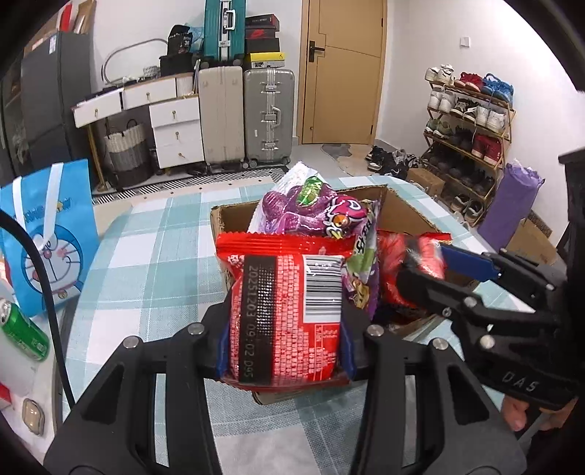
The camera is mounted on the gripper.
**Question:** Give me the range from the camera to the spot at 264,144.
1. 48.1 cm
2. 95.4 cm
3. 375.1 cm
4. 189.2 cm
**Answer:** 4

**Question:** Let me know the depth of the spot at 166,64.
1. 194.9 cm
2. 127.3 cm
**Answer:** 2

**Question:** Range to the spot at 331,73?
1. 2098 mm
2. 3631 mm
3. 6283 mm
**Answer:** 1

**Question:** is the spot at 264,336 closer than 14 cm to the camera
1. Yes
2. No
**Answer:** 1

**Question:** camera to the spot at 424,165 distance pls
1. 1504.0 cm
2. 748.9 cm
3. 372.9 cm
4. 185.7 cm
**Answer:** 4

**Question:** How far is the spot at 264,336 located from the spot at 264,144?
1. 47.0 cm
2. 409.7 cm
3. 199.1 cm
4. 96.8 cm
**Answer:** 3

